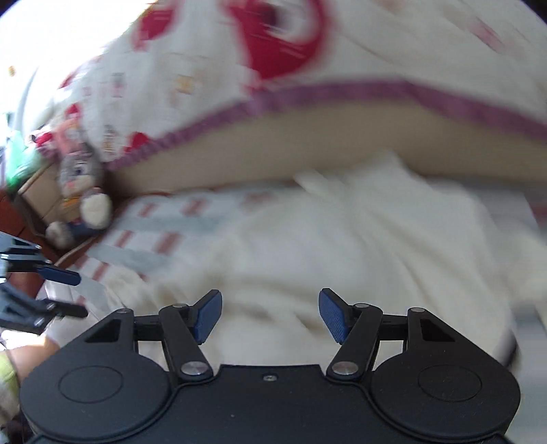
How far from the camera would you say the point at (427, 284) is, in centimeters? Number only. Answer: 25.8
If you stretched a string from the point at (297, 57) straight to the point at (141, 271), how long would it be, in centimeters? Number only. Answer: 53.5
Which is at a greater distance from the camera, the point at (141, 271) or the point at (423, 53)? Answer: point at (141, 271)
